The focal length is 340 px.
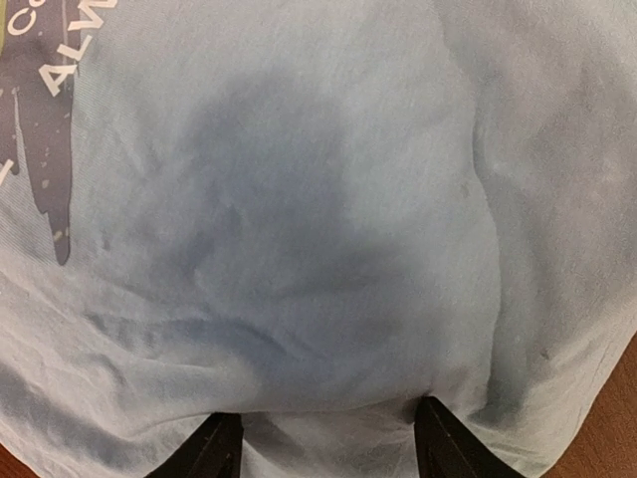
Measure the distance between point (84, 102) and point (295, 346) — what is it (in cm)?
8.8

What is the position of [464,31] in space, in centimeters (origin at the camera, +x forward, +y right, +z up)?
(7.2, 3.7, 5.4)

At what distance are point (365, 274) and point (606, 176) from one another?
0.067 metres

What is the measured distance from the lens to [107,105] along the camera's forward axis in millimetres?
72

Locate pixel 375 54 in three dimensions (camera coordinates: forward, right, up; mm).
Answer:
(74, 13, 45)

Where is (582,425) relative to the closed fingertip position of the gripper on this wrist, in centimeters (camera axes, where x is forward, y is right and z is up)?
(1.7, 12.1, -3.5)

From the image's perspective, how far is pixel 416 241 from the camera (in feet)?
0.273

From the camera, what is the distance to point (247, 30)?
0.071 m

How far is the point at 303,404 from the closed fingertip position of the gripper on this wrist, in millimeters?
11

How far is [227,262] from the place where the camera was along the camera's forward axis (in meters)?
0.080

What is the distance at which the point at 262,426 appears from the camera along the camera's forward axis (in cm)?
7.6

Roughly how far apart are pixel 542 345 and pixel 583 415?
6.3cm

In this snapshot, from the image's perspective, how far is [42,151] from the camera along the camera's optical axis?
0.070 m

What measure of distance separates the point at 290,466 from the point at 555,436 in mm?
95

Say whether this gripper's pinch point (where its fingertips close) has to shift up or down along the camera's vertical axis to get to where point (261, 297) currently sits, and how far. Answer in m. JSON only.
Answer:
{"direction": "up", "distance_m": 0.040}

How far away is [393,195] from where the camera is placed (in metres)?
0.081

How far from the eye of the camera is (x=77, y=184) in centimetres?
7.2

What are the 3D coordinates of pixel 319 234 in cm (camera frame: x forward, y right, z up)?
(8.1, -0.1, 0.1)

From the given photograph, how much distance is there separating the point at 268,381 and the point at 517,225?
0.256ft

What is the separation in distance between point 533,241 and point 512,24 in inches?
2.22

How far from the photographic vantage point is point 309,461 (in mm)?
93

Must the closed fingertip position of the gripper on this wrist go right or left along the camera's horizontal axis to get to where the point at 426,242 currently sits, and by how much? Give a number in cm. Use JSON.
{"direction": "right", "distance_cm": 2.5}
